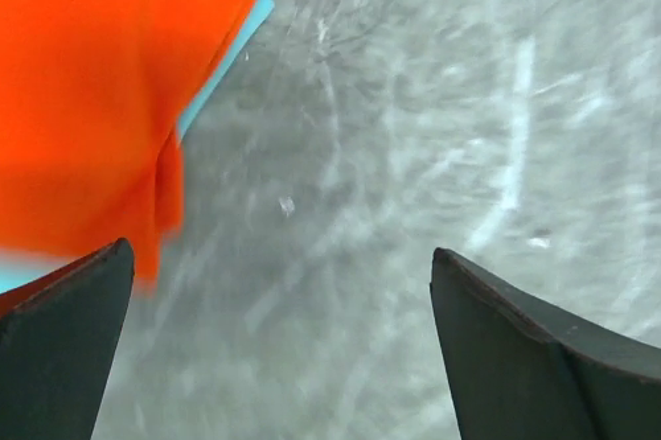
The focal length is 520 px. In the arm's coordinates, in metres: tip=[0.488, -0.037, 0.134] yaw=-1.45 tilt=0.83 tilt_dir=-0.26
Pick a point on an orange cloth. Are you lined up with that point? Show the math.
Orange cloth: at (60, 11)
Spot straight below the gripper: (204, 206)
Offset right in the picture ≈ -0.059 m
Offset up in the picture ≈ 0.079 m
Picture right, in the arm's axes = (cos(yaw), sin(yaw)) = (cos(-1.45), sin(-1.45)) = (0.121, -0.993)
Picture up, in the arm's axes = (-sin(yaw), cos(yaw)) = (0.993, 0.121)
Move = offset right × picture right + offset up × picture up = -0.059 × (0.121, -0.993) + 0.079 × (0.993, 0.121) = (0.071, 0.068) m
Goal = tip + move = (0.488, -0.037) + (0.071, 0.068) = (0.559, 0.031) m
Length of the move = √(0.071² + 0.068²) = 0.098 m
Lined up (within 0.02 m)? 0.098 ≥ 0.02, so no
